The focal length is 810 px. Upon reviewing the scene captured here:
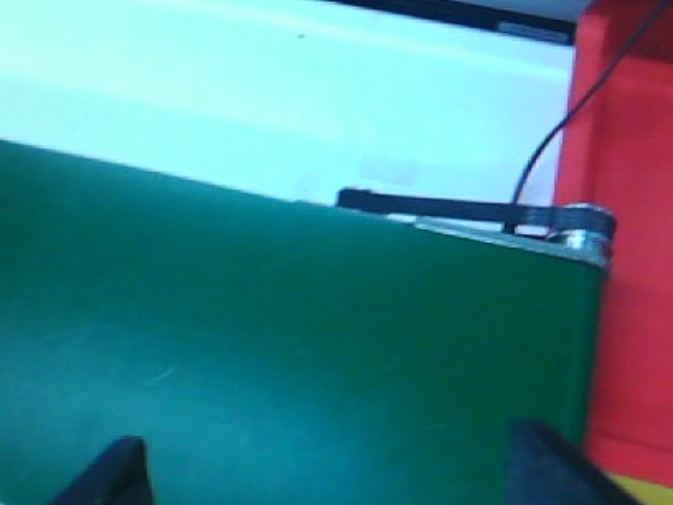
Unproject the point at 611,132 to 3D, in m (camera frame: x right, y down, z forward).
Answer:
(0.143, -0.062, 0.431)

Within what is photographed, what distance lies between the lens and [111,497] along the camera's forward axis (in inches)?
3.63

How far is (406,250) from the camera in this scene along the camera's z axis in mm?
327

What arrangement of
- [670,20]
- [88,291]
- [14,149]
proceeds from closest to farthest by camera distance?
1. [88,291]
2. [14,149]
3. [670,20]

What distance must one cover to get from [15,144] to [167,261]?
3.48 inches

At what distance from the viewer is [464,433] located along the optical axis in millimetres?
297

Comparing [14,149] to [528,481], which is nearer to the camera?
[528,481]

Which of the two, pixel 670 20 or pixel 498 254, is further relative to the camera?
pixel 670 20

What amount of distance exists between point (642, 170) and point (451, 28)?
131 millimetres

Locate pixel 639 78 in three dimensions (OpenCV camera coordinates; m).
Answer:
(0.162, -0.093, 0.445)

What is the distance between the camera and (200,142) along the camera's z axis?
0.431m

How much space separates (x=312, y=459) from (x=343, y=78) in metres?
0.231

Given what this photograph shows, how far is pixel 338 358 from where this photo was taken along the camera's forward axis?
0.309m

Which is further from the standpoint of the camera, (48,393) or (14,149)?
(14,149)

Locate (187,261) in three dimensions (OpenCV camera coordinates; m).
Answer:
(-0.060, 0.004, 0.327)

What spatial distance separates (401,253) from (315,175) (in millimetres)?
110

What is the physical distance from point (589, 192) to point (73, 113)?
0.891ft

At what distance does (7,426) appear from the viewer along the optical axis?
29.9 centimetres

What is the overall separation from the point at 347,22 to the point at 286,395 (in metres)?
0.245

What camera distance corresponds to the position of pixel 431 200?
1.160 ft

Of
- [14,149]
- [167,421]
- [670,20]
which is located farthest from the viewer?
[670,20]

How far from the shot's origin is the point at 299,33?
0.461m

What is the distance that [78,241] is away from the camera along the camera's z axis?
0.331 meters
